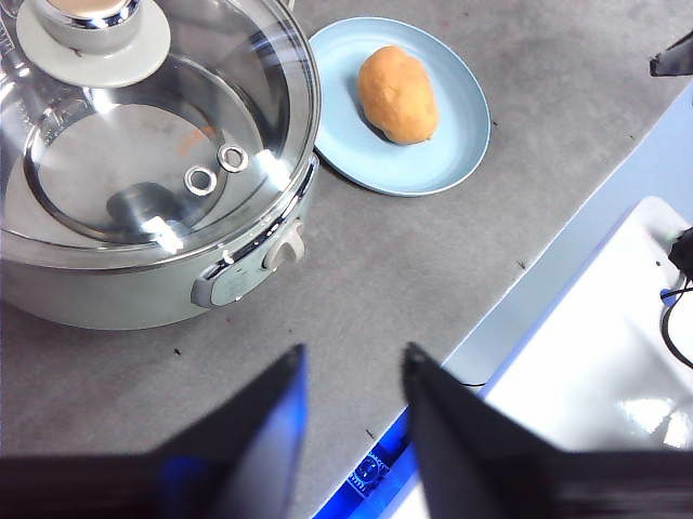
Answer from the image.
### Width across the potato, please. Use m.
0.064 meters

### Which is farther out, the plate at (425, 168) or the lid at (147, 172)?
the plate

